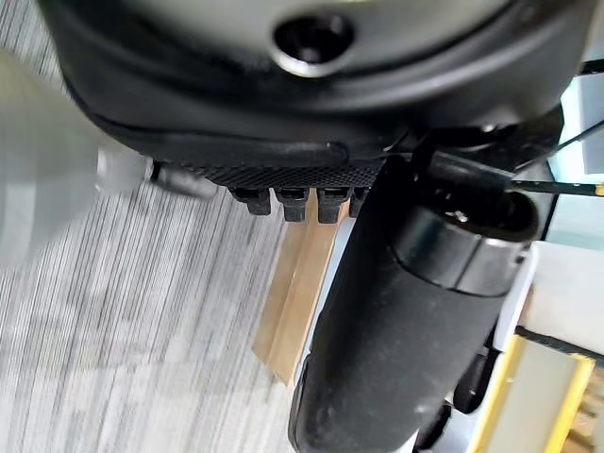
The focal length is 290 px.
The spot at pixel (49, 314) is at a depth of 55 centimetres.
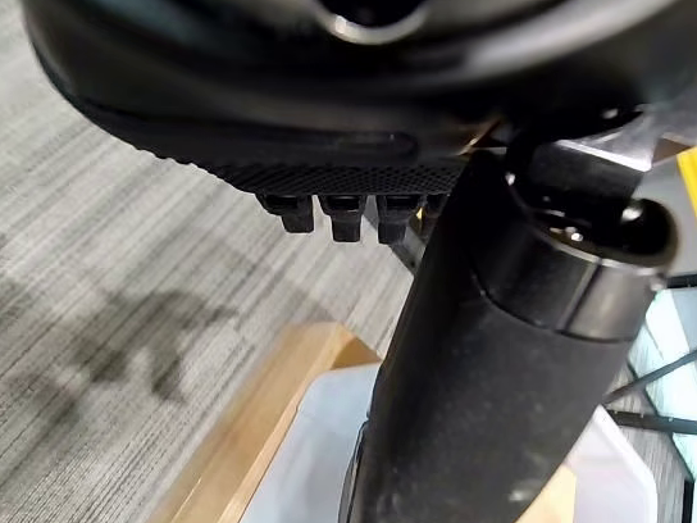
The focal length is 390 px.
The spot at pixel (551, 178) is at a depth of 6 centimetres.
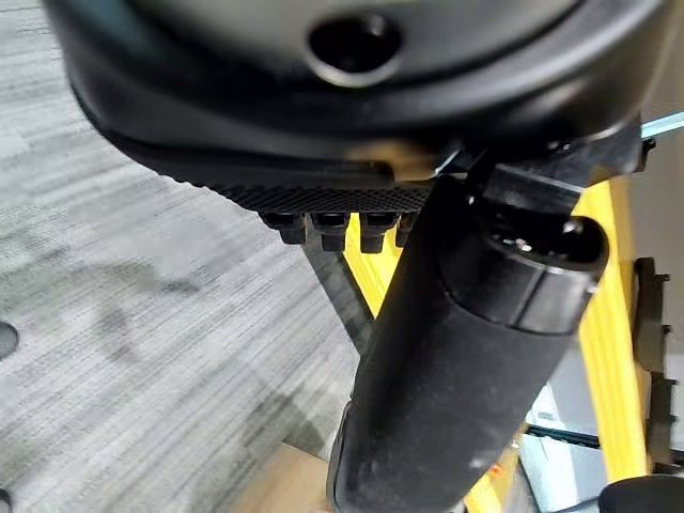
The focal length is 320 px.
The spot at pixel (391, 191) is at a depth of 9 centimetres.
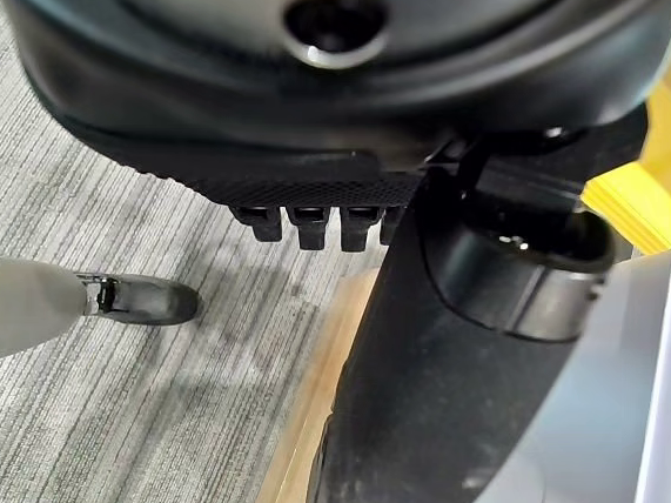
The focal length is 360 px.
The spot at pixel (406, 477) is at a depth of 9 centimetres.
